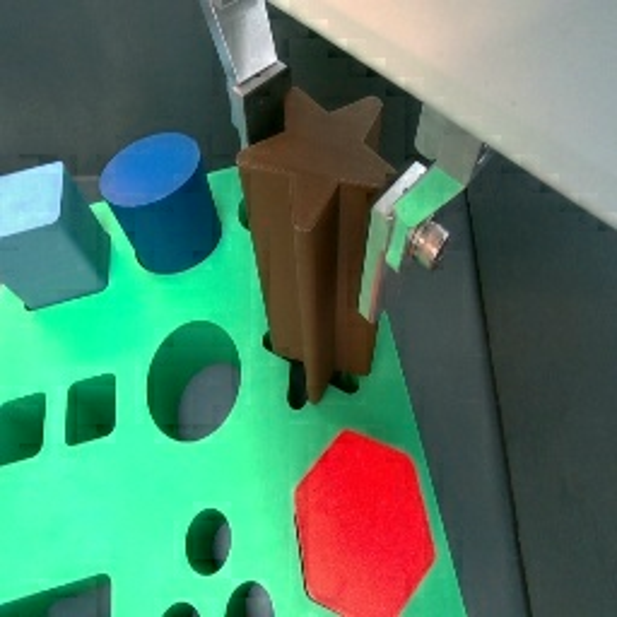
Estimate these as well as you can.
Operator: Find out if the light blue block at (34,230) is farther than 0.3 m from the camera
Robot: No.
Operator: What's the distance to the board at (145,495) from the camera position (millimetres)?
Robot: 187
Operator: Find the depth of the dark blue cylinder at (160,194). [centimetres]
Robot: 18.9
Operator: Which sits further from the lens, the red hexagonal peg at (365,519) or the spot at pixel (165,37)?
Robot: spot at pixel (165,37)
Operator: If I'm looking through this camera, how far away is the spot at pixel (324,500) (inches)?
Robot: 5.3
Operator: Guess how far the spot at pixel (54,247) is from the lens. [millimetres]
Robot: 197
